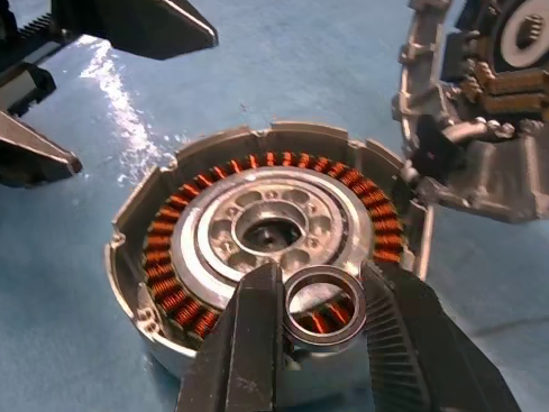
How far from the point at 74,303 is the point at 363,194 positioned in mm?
108

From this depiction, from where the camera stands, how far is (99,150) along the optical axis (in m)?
0.218

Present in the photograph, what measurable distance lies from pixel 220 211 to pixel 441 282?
7.7 centimetres

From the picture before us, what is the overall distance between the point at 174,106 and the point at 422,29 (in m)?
0.139

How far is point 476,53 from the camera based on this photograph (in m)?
0.124

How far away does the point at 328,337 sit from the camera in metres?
0.094

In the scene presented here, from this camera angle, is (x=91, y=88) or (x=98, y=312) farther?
(x=91, y=88)

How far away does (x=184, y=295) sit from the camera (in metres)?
0.123

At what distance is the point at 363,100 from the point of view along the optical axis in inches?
8.77

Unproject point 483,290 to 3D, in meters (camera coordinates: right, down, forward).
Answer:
(0.068, 0.027, 0.142)

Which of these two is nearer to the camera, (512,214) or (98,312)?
(512,214)

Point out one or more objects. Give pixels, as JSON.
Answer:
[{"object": "small silver metal ring", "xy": [323, 307]}]

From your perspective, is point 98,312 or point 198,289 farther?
point 98,312

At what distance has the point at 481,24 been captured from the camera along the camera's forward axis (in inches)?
4.87

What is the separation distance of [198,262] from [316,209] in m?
0.040

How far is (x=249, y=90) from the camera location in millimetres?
241

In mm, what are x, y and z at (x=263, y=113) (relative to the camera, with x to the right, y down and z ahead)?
(-6, -46, 225)

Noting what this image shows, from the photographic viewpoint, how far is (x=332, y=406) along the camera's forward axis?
0.121m
